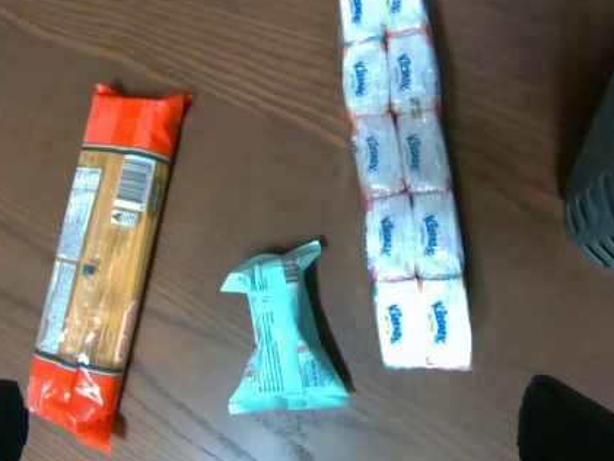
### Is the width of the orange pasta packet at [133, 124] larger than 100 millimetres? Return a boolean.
False

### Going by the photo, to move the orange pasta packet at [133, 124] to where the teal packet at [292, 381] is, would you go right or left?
Right.

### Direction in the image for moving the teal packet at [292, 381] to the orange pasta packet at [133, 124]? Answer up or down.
Up.

